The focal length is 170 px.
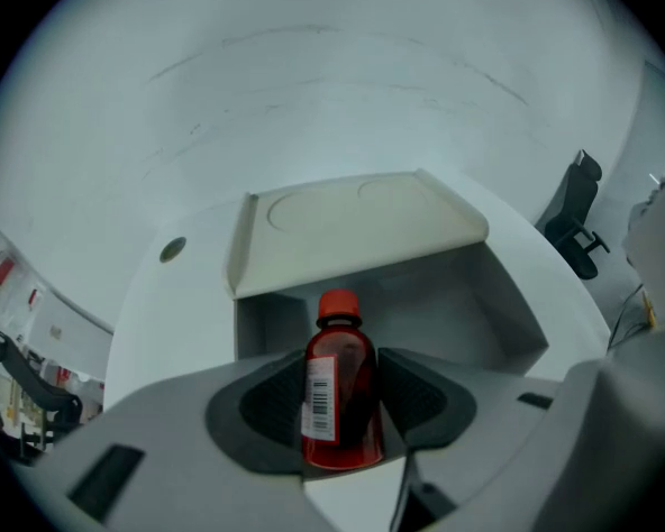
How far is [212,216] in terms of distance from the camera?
0.950ft

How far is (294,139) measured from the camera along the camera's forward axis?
0.28 m

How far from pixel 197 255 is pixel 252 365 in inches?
9.51

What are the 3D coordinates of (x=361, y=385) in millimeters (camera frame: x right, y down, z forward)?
(15, 66, 81)

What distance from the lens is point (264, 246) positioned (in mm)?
134

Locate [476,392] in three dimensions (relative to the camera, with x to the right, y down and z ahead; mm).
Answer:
(46, 41, 35)

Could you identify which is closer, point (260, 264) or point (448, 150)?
point (260, 264)

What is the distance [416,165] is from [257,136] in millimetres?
369

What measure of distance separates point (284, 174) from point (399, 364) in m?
0.37

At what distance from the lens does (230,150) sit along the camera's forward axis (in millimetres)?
257

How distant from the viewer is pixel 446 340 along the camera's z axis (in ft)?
0.41

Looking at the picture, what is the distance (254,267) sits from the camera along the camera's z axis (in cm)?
12.2

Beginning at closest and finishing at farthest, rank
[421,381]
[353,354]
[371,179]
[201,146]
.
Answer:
1. [421,381]
2. [353,354]
3. [371,179]
4. [201,146]

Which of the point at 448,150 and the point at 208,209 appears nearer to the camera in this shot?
the point at 208,209

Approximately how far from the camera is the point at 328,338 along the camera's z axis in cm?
9.4

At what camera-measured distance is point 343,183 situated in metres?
0.18

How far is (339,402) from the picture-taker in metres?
0.07

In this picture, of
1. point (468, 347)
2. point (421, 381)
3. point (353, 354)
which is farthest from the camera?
point (468, 347)

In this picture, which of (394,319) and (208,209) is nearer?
(394,319)

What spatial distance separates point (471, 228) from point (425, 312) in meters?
0.09

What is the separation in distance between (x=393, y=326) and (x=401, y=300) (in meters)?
0.03

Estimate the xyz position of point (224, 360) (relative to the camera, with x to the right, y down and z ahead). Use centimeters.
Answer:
(-9.9, 8.5, 12.7)

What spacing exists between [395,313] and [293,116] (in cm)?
35.1
